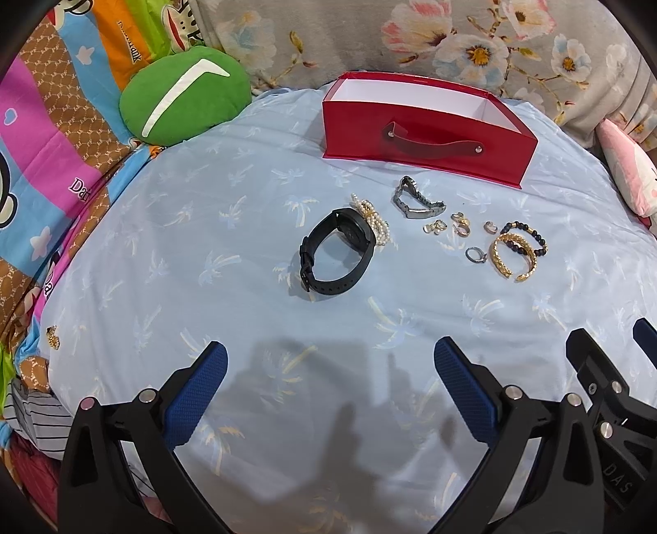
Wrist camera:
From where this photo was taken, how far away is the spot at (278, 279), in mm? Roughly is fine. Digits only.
236
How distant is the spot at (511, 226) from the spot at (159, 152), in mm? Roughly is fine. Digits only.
719
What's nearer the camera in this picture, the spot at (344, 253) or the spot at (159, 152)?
spot at (344, 253)
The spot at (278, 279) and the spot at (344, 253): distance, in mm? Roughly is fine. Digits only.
69
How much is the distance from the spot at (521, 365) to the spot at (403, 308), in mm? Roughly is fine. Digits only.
127
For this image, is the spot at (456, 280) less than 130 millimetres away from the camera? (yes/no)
no
